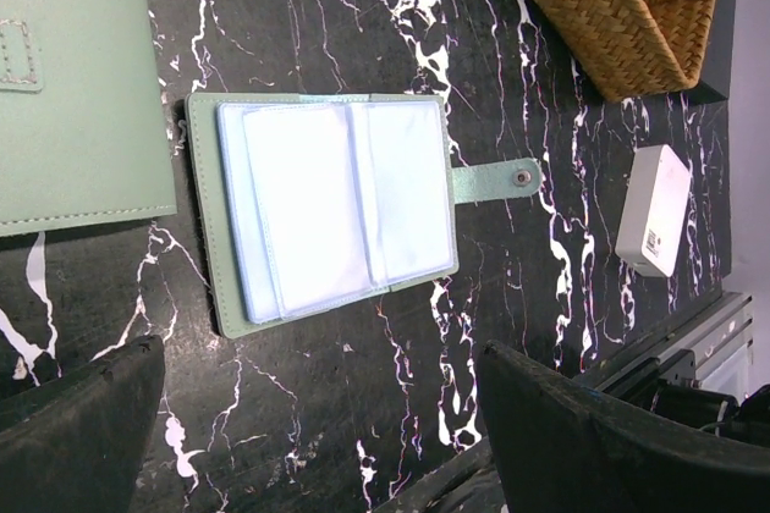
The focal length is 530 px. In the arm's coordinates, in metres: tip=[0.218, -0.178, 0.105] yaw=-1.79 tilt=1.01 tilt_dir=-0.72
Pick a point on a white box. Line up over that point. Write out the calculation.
White box: at (661, 178)
Spot straight below the gripper: (185, 321)
Offset right in the image ≈ 0.416 m
Offset up in the image ≈ 0.101 m
Image right, in the arm's axes = (cos(yaw), sin(yaw)) = (cos(-1.79), sin(-1.79)) = (-0.217, -0.976)
Image up, in the arm's axes = (-sin(yaw), cos(yaw)) = (0.976, -0.217)
Move = offset right * image right + offset up * image up = 0.416 * (-0.217, -0.976) + 0.101 * (0.976, -0.217) = (0.008, -0.428) m
Target = tip + move = (0.218, -0.178) + (0.008, -0.428) = (0.226, -0.606) m
Length of the move = sqrt(0.008^2 + (-0.428)^2) = 0.428 m
Lined up before the move (within 0.02 m)? 0.428 >= 0.02, so no
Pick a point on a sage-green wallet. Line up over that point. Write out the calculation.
Sage-green wallet: at (28, 62)
Spot straight below the gripper: (185, 321)
Offset right in the image ≈ -0.063 m
Offset up in the image ≈ 0.084 m
Image right, in the arm's axes = (cos(yaw), sin(yaw)) = (cos(-1.79), sin(-1.79)) = (-0.217, -0.976)
Image up, in the arm's axes = (-sin(yaw), cos(yaw)) = (0.976, -0.217)
Move = offset right * image right + offset up * image up = -0.063 * (-0.217, -0.976) + 0.084 * (0.976, -0.217) = (0.096, 0.043) m
Target = tip + move = (0.218, -0.178) + (0.096, 0.043) = (0.314, -0.135) m
Length of the move = sqrt(0.096^2 + 0.043^2) = 0.105 m
Lined up before the move (within 0.02 m)? 0.105 >= 0.02, so no
